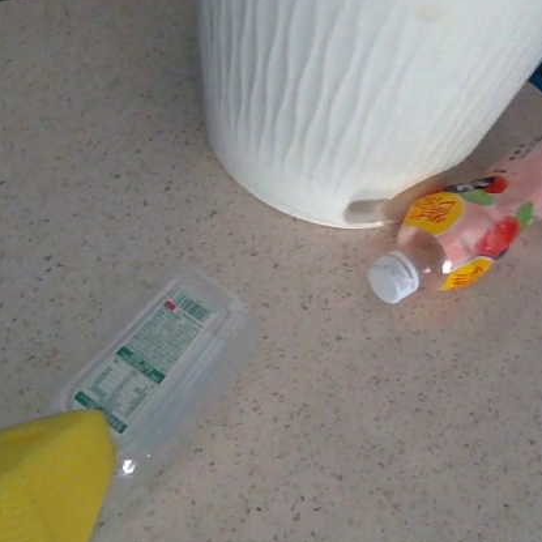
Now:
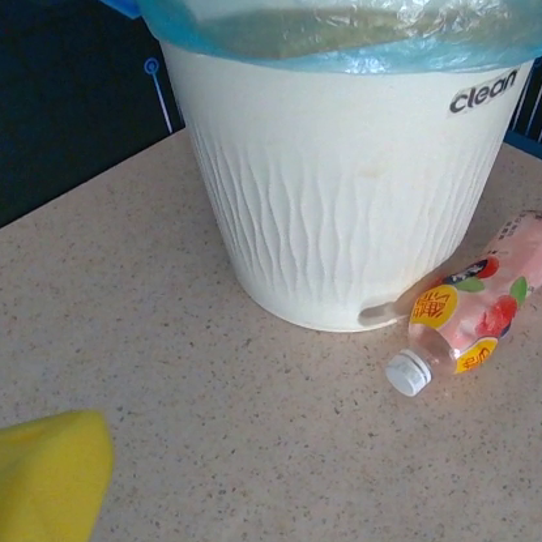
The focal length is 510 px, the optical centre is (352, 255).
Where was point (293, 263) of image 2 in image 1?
[291, 124]
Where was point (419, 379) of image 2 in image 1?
[407, 285]
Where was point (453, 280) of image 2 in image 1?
[458, 189]
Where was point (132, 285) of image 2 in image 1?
[80, 123]
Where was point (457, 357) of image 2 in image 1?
[449, 271]
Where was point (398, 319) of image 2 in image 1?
[385, 223]
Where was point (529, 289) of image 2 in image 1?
[533, 217]
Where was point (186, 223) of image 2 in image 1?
[155, 70]
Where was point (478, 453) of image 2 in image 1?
[449, 376]
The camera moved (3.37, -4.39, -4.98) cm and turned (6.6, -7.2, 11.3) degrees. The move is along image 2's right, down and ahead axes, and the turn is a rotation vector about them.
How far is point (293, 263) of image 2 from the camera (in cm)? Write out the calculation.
Match in image 1: (291, 124)
Lens distortion: small
Corrected for the turn = (291, 124) rotated by (-6.6, 7.2, -11.3) degrees = (338, 193)
Shift in y = 193 - 263 = -70 px
Pixels from centre = 193 - 255 = -62 px
Depth = (focal length * move down - pixels from centre * move ahead) / shift = (510 * (-4.39) - (-62) * (-4.98)) / (-70) = (-2238.9 - 308.76) / (-70) = -2547.66 / (-70) = 36.4 cm
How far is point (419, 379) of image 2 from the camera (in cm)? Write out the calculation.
Match in image 1: (407, 285)
Lens distortion: small
Corrected for the turn = (407, 285) rotated by (-6.6, 7.2, -11.3) degrees = (485, 327)
Shift in x = 485 - 419 = 66 px
Pixels from centre = 485 - 352 = 133 px
Depth = (focal length * move right - pixels from centre * move ahead) / shift = (510 * 3.37 - 133 * (-4.98)) / 66 = (1718.7 - (-662.34)) / 66 = 2381.04 / 66 = 36.1 cm
